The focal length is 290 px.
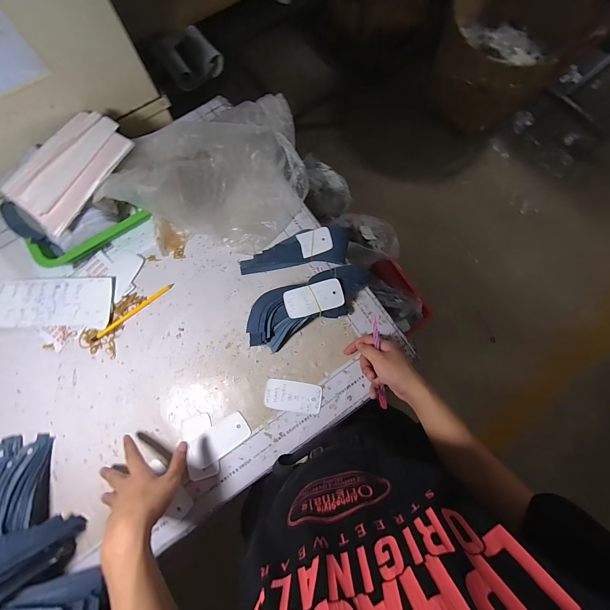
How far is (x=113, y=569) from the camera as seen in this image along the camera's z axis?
1.064 ft

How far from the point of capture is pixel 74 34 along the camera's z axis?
459 mm

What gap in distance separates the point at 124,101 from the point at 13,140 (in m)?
0.21

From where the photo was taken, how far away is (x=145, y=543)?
340 mm

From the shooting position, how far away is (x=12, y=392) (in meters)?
0.53

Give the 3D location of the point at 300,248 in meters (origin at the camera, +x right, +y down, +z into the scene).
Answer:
(-0.010, -0.113, 0.581)

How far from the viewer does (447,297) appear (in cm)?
167.7

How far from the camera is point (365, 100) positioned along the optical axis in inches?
69.74

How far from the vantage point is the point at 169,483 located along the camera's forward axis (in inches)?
15.79

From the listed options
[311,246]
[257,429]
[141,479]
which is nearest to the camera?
[141,479]

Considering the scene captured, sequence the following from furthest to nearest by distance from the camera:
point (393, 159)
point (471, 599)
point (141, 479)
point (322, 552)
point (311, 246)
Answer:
1. point (393, 159)
2. point (311, 246)
3. point (141, 479)
4. point (322, 552)
5. point (471, 599)

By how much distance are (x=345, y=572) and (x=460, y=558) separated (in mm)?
88

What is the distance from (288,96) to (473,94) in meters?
1.05

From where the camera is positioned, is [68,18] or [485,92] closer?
[68,18]

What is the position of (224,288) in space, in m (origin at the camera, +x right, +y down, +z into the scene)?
(-0.161, -0.032, 0.581)

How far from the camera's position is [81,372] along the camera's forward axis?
1.783ft

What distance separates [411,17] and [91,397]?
2.15 metres

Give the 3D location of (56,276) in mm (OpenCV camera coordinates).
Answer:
(-492, -56, 575)

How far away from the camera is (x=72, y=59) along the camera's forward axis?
481mm

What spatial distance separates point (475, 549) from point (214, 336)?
47.4 centimetres

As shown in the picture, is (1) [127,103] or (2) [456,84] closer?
(1) [127,103]

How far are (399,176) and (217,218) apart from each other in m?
1.63
